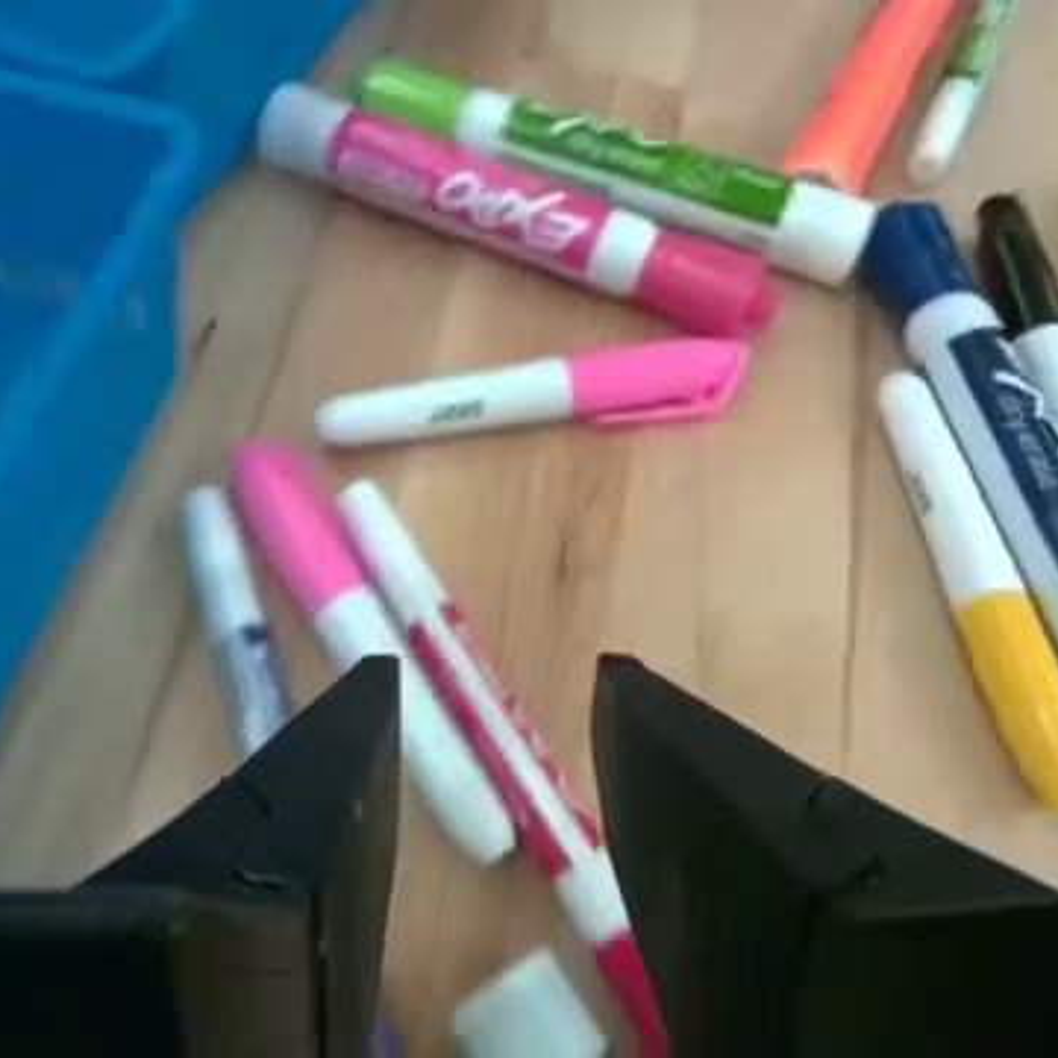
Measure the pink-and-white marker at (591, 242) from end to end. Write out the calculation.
Physical span ≈ 12.2 cm
Edge pixels: (263, 119), (775, 312)
Apparent span = sqrt((775 - 263)^2 + (312 - 119)^2) = 547 px
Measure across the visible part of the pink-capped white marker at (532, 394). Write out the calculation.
Physical span ≈ 8.7 cm
Edge pixels: (320, 416), (744, 374)
Apparent span = sqrt((744 - 320)^2 + (416 - 374)^2) = 426 px
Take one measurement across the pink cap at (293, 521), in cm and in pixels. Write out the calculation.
Physical span ≈ 1.5 cm
Edge pixels: (258, 540), (328, 504)
Apparent span = sqrt((328 - 258)^2 + (540 - 504)^2) = 79 px
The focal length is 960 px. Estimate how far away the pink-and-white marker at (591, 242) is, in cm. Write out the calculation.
Depth = focal length * physical span / apparent span = 960 * 12.2 / 547 = 21.4 cm
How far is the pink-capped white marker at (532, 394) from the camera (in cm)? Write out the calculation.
Depth = focal length * physical span / apparent span = 960 * 8.7 / 426 = 19.6 cm
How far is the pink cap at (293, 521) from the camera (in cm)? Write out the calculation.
Depth = focal length * physical span / apparent span = 960 * 1.5 / 79 = 18.2 cm
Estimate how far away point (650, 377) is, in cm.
19.1
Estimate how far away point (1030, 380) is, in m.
0.182
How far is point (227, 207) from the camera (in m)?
0.224
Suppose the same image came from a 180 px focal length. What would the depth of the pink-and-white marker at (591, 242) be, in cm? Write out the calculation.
Depth = focal length * physical span / apparent span = 180 * 12.2 / 547 = 4.0 cm
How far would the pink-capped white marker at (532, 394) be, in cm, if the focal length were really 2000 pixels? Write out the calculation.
Depth = focal length * physical span / apparent span = 2000 * 8.7 / 426 = 40.8 cm
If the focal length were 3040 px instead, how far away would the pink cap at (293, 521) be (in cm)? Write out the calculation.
Depth = focal length * physical span / apparent span = 3040 * 1.5 / 79 = 57.7 cm
